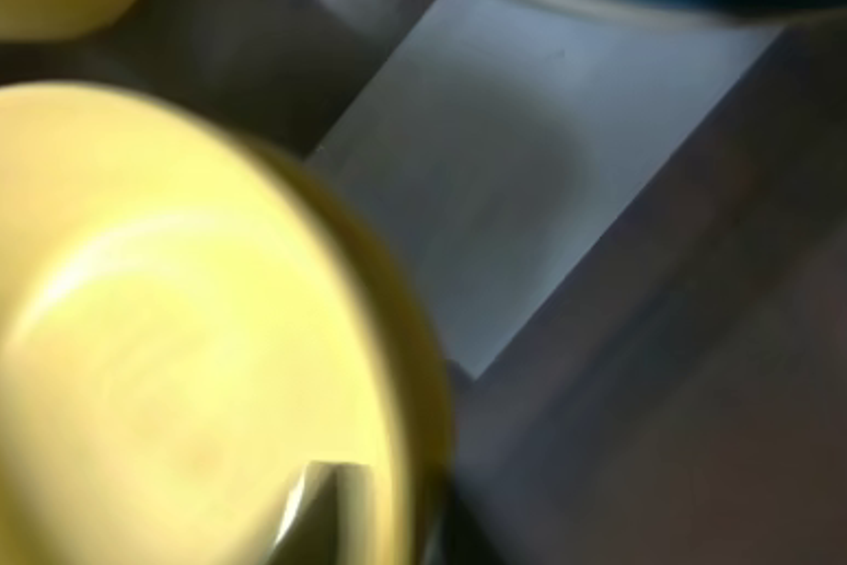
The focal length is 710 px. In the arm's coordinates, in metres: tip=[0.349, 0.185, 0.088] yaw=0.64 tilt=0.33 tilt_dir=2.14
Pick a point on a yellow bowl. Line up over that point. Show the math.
Yellow bowl: at (86, 327)
Going straight down, the gripper lands at: (375, 353)
Error right in the picture ≈ -0.062 m
Error up in the picture ≈ 0.014 m
Picture right, in the arm's axes = (cos(yaw), sin(yaw)) = (cos(0.64), sin(0.64)) = (0.802, 0.597)
Picture up, in the arm's axes = (-sin(yaw), cos(yaw)) = (-0.597, 0.802)
Move = error right × picture right + error up × picture up = -0.062 × (0.802, 0.597) + 0.014 × (-0.597, 0.802) = (-0.058, -0.026) m
Target = tip + move = (0.349, 0.185) + (-0.058, -0.026) = (0.291, 0.159) m
Length of the move = √((-0.058)² + (-0.026)²) = 0.064 m
Lined up before moving (within 0.02 m)? 0.064 ≥ 0.02, so no
